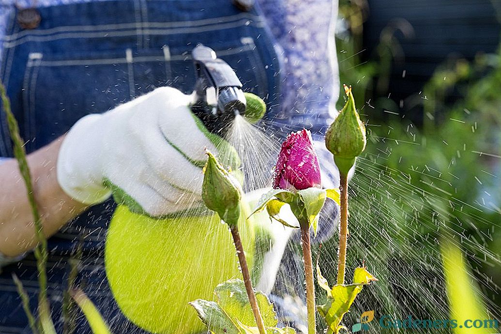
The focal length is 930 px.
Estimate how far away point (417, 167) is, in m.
1.290
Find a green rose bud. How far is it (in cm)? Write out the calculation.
Location: (346, 135)
Endpoints: (342, 174), (350, 86)
Size in the image = sqrt((350 - 342)^2 + (174 - 86)^2) = 88 px
True size ≈ 4.3 cm
Depth = focal length * true size / size in the image = 930 * 4.3 / 88 = 45.4 cm
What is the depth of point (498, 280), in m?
1.225
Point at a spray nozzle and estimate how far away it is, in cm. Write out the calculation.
Location: (216, 91)
Endpoints: (205, 46), (223, 134)
Size in the image = sqrt((223 - 205)^2 + (134 - 46)^2) = 90 px
True size ≈ 6.3 cm
Depth = focal length * true size / size in the image = 930 * 6.3 / 90 = 65.1 cm
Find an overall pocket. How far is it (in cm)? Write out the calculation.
Location: (118, 81)
Endpoints: (24, 99), (264, 55)
Size in the image = sqrt((264 - 24)^2 + (99 - 55)^2) = 244 px
True size ≈ 26.0 cm
Depth = focal length * true size / size in the image = 930 * 26.0 / 244 = 99.1 cm
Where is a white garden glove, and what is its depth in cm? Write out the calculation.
Location: (140, 155)
Endpoints: (57, 166), (225, 143)
Size in the image = sqrt((225 - 57)^2 + (166 - 143)^2) = 170 px
True size ≈ 13.8 cm
Depth = focal length * true size / size in the image = 930 * 13.8 / 170 = 75.5 cm
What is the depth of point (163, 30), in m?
1.035
